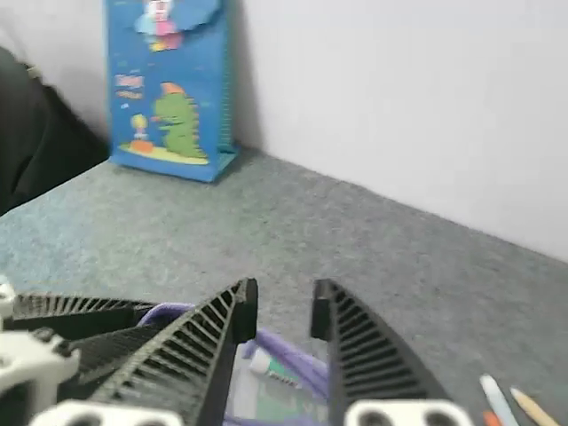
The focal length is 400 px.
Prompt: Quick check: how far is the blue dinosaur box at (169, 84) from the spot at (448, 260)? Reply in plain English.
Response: The real-world distance between the blue dinosaur box at (169, 84) and the spot at (448, 260) is approximately 421 millimetres.

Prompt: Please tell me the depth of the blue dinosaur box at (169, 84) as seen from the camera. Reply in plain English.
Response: The camera is separated from the blue dinosaur box at (169, 84) by 549 millimetres.

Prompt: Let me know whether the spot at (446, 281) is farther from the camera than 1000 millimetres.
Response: No.

